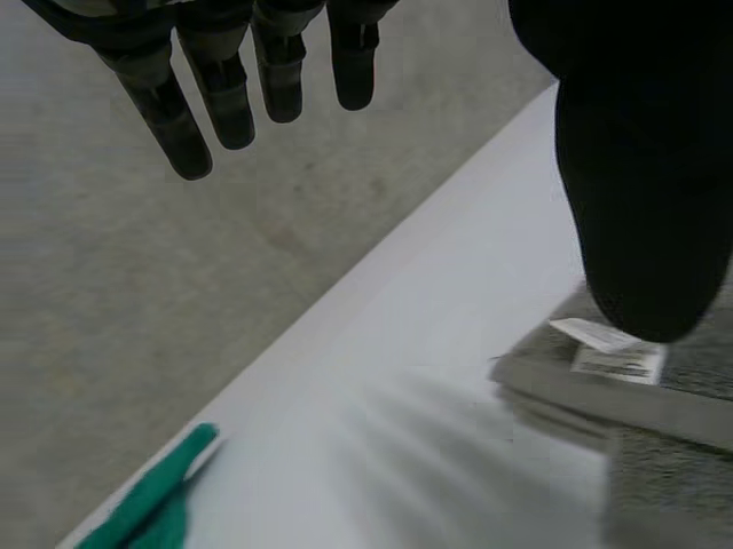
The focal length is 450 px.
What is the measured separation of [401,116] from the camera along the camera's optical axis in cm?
76.7

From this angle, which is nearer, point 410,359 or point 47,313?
point 410,359

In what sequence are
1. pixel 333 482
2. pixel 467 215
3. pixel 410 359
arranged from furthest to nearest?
pixel 467 215 → pixel 410 359 → pixel 333 482

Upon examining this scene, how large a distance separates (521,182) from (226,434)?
46.0 centimetres

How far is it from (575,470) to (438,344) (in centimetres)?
16.9

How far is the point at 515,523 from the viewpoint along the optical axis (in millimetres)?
210

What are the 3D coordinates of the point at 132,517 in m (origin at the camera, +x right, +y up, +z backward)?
(-0.191, -0.195, -0.362)

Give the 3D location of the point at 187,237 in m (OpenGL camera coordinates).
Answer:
(-0.253, 0.058, -0.630)

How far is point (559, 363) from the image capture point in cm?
26.6

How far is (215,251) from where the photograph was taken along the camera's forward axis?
64.7 centimetres

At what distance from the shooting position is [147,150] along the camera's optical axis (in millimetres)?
605

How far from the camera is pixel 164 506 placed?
39.3 cm

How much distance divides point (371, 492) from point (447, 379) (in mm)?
95

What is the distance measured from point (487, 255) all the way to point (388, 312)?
0.121m

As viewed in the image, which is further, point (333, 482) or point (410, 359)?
point (410, 359)

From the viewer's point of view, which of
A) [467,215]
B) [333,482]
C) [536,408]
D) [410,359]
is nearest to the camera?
[536,408]

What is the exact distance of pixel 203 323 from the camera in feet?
2.108

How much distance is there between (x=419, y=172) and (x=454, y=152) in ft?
0.275

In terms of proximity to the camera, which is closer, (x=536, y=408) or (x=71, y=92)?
(x=536, y=408)

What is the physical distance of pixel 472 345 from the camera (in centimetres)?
34.2

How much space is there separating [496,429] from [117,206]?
55.4 cm

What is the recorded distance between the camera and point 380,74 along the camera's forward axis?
0.747 meters

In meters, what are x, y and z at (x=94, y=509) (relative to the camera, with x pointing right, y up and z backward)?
(-0.362, -0.307, -0.590)
